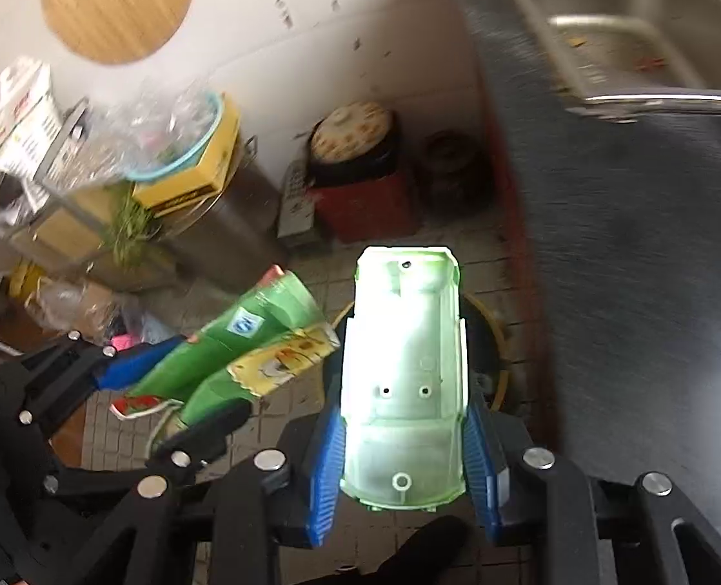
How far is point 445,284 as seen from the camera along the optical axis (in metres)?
0.13

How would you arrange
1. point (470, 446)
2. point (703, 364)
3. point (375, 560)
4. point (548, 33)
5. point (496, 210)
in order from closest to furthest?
point (470, 446) < point (703, 364) < point (548, 33) < point (375, 560) < point (496, 210)

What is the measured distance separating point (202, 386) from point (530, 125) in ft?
0.90

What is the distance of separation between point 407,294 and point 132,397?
15.9 cm

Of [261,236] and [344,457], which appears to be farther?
[261,236]

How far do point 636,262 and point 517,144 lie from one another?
0.392 feet

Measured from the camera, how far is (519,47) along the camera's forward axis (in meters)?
0.30

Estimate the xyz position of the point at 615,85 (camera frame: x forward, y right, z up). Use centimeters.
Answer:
(23.5, 19.8, 16.7)

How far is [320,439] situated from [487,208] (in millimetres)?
1122

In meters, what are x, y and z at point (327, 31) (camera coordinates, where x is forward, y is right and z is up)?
(0.826, -0.100, 0.641)

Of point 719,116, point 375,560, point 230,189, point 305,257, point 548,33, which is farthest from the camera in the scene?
point 305,257

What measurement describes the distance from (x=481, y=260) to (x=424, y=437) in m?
1.01

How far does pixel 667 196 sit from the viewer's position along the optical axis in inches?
7.77

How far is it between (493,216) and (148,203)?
3.175ft

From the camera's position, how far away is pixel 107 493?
0.12m

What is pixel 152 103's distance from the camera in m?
0.77

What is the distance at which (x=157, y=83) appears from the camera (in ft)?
2.73

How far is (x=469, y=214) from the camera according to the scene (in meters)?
1.11

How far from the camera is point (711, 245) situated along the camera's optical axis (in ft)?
0.57

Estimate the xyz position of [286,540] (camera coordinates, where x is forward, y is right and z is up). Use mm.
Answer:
(66, -16, -48)

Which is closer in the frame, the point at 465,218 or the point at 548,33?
the point at 548,33

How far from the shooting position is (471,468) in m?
0.09

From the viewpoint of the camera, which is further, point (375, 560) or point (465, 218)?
point (465, 218)
